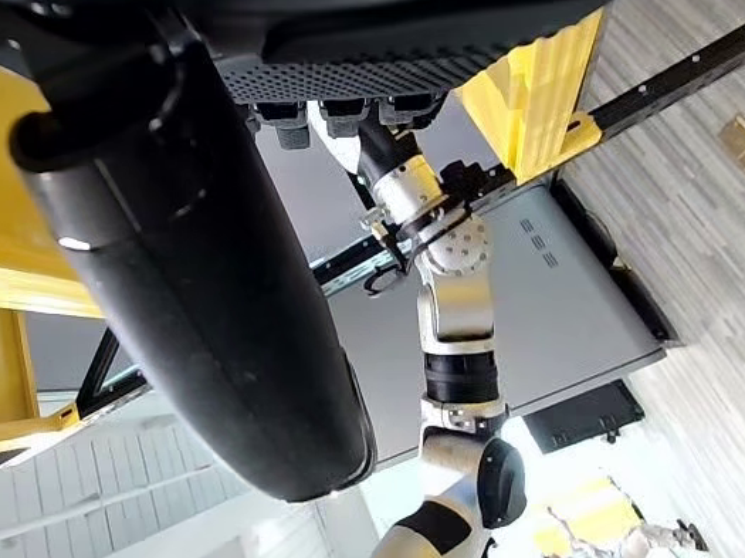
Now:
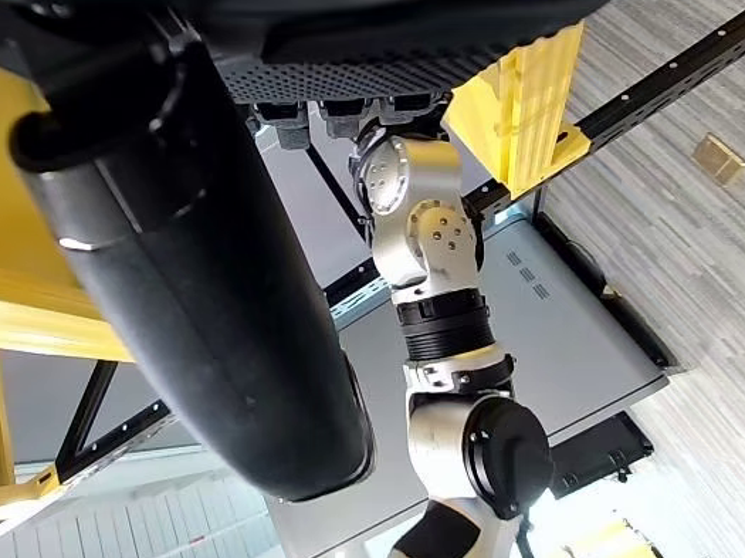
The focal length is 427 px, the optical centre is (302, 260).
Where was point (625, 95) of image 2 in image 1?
[643, 86]
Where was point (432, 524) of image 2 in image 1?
moved
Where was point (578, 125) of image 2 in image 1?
[591, 114]
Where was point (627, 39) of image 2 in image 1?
[667, 4]
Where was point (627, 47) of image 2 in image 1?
[666, 16]
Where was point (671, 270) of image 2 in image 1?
[683, 248]
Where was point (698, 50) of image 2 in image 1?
[724, 43]
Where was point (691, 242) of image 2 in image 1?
[706, 221]
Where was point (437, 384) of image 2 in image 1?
moved
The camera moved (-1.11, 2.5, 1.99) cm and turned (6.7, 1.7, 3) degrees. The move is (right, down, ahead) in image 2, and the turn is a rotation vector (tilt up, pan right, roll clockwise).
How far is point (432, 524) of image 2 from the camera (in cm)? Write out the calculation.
In image 1: it moved, so can't triangulate
Estimated depth ≈ 30.7 cm
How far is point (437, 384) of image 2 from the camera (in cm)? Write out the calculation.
In image 1: it moved, so can't triangulate
Estimated depth ≈ 31.4 cm
